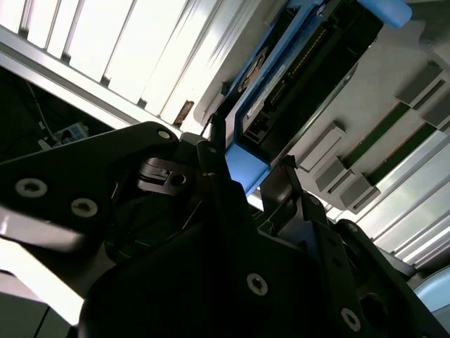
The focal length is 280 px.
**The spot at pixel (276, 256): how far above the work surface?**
Roughly 208 mm.

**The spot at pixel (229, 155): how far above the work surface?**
Roughly 157 mm.

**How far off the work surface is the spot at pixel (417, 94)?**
Roughly 28 mm.

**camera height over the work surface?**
Roughly 269 mm.

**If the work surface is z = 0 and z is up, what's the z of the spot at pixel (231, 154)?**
Roughly 157 mm.

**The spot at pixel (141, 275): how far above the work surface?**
Roughly 228 mm.

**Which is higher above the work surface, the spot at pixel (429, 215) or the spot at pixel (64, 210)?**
The spot at pixel (64, 210).

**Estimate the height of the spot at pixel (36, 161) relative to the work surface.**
Roughly 210 mm.

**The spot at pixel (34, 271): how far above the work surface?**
Roughly 229 mm.

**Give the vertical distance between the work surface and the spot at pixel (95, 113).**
Roughly 0 mm.

